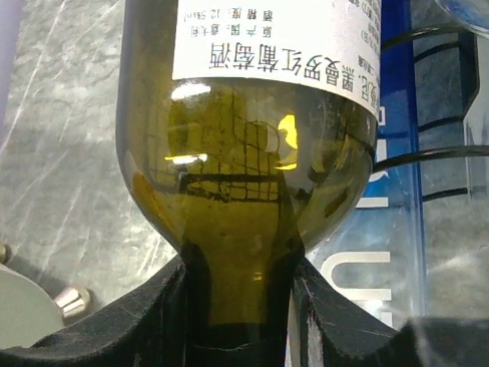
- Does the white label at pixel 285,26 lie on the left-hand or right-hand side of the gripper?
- Right.
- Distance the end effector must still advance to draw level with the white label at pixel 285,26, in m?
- 0.010 metres.
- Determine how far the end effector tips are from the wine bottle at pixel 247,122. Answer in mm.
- 65 millimetres.
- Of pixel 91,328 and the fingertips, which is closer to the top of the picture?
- The fingertips.
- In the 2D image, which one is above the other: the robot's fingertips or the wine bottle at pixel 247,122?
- The wine bottle at pixel 247,122.
